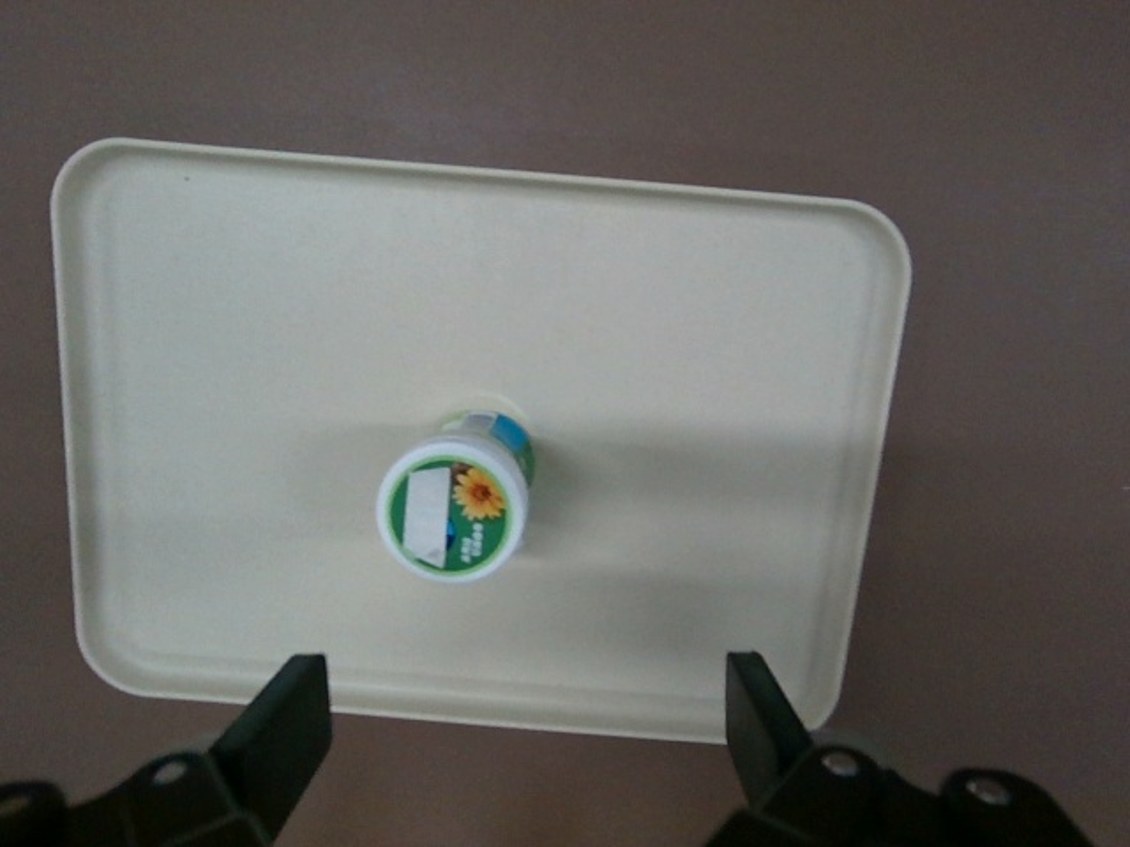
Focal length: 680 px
What does the tray measure lengthwise?
The maximum extent of the tray is roughly 38.8 centimeters.

distance camera the green gum
In camera coordinates, the green gum has a depth of 24.7 centimeters.

For a two-finger grasp, how wide is the tray?
The span of the tray from edge to edge is 27.3 centimeters.

How far do you reckon the green gum at (454,512) is from the tray at (214,284)?
Taking depth into account, the green gum and the tray are 17.1 centimeters apart.

